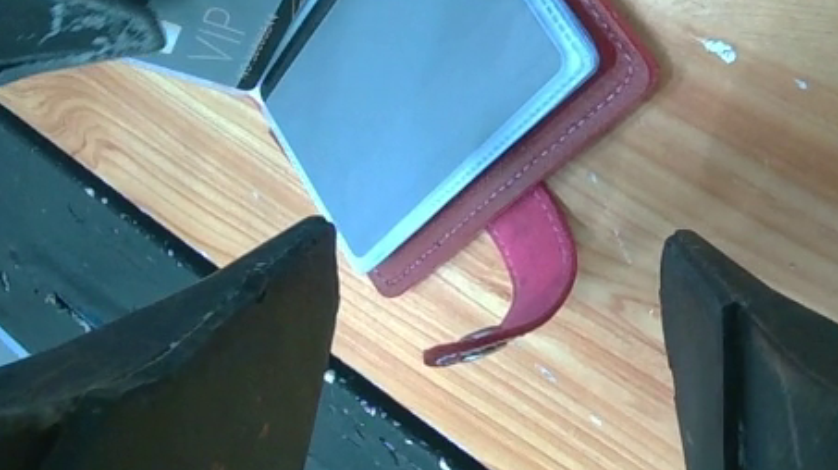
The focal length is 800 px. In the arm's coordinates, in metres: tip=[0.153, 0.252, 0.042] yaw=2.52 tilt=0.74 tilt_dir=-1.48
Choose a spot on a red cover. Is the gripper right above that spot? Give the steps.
Red cover: at (500, 206)
Going straight down, the gripper lands at: (573, 184)
Error right in the picture ≈ -0.015 m
Error up in the picture ≈ -0.005 m
Picture right, in the arm's axes = (cos(yaw), sin(yaw)) = (cos(2.52), sin(2.52)) = (-0.813, 0.582)
Picture up, in the arm's axes = (-sin(yaw), cos(yaw)) = (-0.582, -0.813)
Move = error right · picture right + error up · picture up = -0.015 · (-0.813, 0.582) + (-0.005) · (-0.582, -0.813) = (0.015, -0.005) m
New position = tip + move = (0.153, 0.252) + (0.015, -0.005) = (0.168, 0.247) m
Distance to move = √(0.015² + (-0.005)²) = 0.016 m
Lined up (within 0.02 m)? 0.016 < 0.02, so yes
